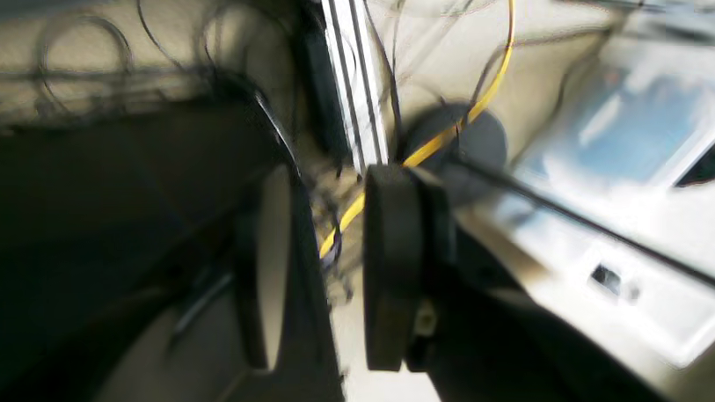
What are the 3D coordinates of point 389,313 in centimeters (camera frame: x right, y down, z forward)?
(0.6, 2.2, 9.2)

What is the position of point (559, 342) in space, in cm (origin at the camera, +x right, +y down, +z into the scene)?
(2.8, 1.9, 6.6)

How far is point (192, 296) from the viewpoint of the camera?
0.078 m

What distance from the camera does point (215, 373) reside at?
85 mm

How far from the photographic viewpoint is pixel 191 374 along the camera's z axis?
76mm

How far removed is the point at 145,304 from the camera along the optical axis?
0.072m

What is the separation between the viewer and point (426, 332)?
9.4cm

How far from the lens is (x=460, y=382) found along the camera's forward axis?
0.084 meters

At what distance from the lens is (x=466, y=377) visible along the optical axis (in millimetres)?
82

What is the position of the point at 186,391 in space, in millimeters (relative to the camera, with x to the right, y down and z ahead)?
(-28, 31, 75)

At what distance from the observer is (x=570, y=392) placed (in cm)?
5.8

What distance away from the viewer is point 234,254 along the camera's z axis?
88mm
